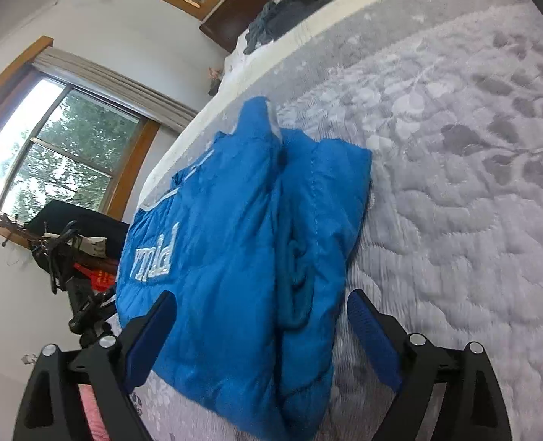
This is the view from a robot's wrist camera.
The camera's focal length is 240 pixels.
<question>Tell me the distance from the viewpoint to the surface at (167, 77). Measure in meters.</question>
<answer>roughly 1.993m</answer>
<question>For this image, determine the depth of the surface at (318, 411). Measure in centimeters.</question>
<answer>roughly 9.3cm</answer>
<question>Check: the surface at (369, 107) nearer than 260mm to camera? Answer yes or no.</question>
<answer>yes</answer>
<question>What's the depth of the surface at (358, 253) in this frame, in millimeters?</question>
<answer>roughly 129mm</answer>
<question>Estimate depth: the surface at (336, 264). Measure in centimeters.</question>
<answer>roughly 11.0cm</answer>
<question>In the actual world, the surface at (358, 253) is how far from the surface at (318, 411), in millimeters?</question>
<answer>roughly 93mm</answer>
